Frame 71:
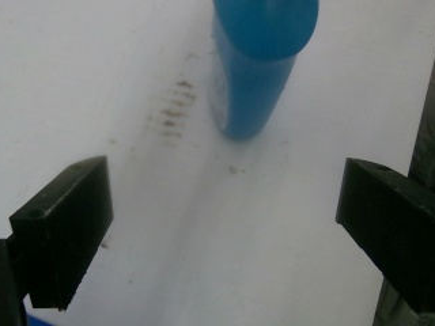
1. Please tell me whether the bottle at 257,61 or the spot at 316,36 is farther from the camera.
The more distant is the spot at 316,36.
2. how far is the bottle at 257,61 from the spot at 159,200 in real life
I get 17.8 cm.
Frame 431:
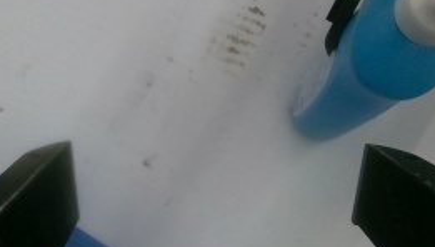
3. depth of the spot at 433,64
Maybe 17.9 cm.
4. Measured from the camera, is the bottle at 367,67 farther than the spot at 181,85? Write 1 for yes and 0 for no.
0
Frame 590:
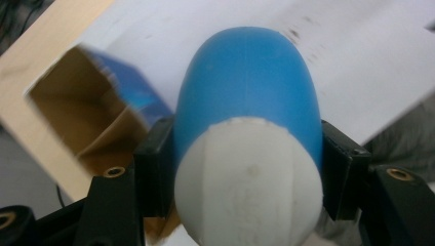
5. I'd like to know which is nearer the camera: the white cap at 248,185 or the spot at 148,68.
It's the white cap at 248,185.
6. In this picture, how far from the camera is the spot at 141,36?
Roughly 41.6 cm from the viewpoint.
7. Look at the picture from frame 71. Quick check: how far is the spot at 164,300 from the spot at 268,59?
I get 22.9 cm.
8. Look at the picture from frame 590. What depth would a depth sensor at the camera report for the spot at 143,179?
7.4 cm, roughly.
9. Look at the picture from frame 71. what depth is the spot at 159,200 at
About 28.5 cm.
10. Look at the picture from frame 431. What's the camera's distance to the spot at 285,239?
I'd estimate 32.7 cm.
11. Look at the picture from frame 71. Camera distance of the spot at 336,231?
The spot at 336,231 sits about 28.6 cm away.
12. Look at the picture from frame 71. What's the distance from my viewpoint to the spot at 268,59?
Depth: 14.9 cm.
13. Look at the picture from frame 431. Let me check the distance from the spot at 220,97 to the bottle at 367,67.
About 17.2 cm.
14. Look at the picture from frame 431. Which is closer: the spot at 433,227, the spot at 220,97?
Pretty sure it's the spot at 433,227.
